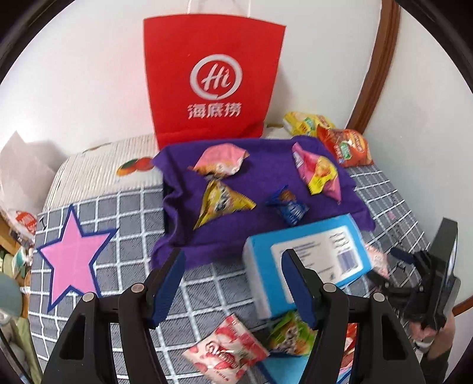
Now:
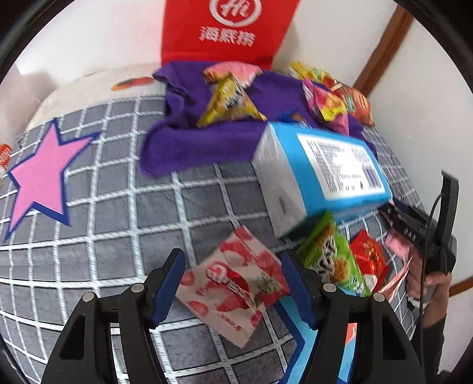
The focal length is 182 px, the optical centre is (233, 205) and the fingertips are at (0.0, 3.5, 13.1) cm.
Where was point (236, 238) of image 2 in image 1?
[226, 324]
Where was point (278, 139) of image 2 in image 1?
[254, 256]
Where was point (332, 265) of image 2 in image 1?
[294, 344]
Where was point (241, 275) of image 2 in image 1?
[228, 349]
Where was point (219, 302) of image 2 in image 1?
[214, 364]
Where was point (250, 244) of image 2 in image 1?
[236, 328]
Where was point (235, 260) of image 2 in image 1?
[224, 339]
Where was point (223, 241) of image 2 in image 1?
[217, 326]
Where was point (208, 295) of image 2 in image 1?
[207, 360]
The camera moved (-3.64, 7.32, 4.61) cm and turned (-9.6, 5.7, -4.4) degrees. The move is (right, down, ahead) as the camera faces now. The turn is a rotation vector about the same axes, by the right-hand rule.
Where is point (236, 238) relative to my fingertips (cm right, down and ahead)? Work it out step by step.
In image 1: (226, 324)
Lens distortion: too large to triangulate
Depth: about 14.0 cm
Right of the camera = (x - centre x) * depth / focal length = (236 - 233) * 14.0 / 182 = 0.2 cm
Down from the camera = (y - centre y) * depth / focal length = (238 - 205) * 14.0 / 182 = 2.5 cm
From the fingertips = (right, down, depth) - fingertips = (0.2, 2.5, 14.0) - (0.0, 3.5, 13.1) = (0.2, -1.0, 0.9) cm
Would closing now pinch that exact spot? maybe
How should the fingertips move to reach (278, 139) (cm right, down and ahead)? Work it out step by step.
In image 1: (254, 256)
Lens distortion: small
Without the rotation = (254, 256) rotated by (9.6, -5.7, 4.4) degrees = (233, 225)
Shift in y = 225 - 139 = 86 px
Pixels from centre = 225 - 205 = 20 px
Depth = (focal length * move down - pixels from centre * move ahead) / shift = (182 * 7.32 - 20 * 4.61) / 86 = (1332.24 - 92.2) / 86 = 1240.04 / 86 = 14.4 cm
Right of the camera: about 3.8 cm
Down from the camera: about -5.5 cm
From the fingertips = (right, down, depth) - fingertips = (3.8, -5.5, 14.4) - (0.0, 3.5, 13.1) = (3.8, -9.0, 1.3) cm
Would closing now pinch that exact spot? no
